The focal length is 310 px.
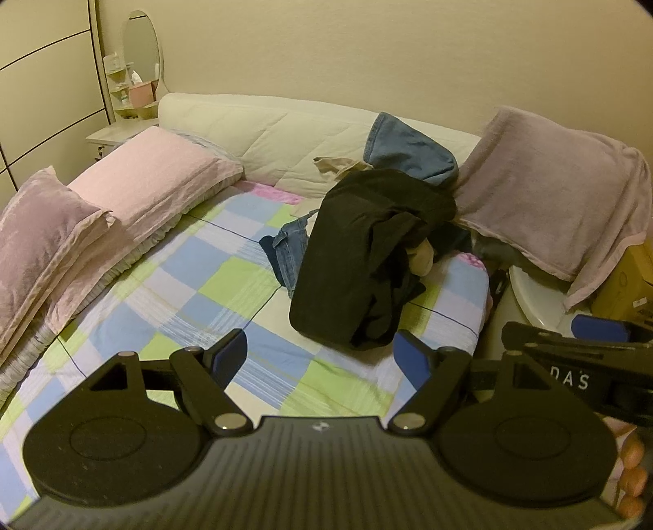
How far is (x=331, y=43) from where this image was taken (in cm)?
76.9

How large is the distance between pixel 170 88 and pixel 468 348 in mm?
1605

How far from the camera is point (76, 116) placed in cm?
129.9

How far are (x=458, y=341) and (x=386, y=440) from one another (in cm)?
59.4

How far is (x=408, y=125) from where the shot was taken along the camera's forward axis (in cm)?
77.4

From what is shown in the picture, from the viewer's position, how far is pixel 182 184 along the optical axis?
0.81 m

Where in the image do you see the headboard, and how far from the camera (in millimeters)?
(265, 139), 909 millimeters

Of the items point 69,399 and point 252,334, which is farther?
point 252,334

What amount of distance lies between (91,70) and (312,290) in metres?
2.00

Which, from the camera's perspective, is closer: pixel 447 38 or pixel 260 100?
pixel 447 38

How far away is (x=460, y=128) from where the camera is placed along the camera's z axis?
74.9 centimetres

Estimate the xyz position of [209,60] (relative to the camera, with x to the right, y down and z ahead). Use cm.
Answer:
(-45.8, -84.4, 100.9)

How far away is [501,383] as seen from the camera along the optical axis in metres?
0.07

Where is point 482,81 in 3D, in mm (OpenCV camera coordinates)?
(428, -489, 631)

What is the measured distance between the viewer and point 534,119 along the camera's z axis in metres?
0.49

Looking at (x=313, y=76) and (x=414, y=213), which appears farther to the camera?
(x=313, y=76)

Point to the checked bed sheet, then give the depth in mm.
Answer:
[196, 285], 715 mm

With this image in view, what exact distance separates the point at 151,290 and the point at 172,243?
175mm

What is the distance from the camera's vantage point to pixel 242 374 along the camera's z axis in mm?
553
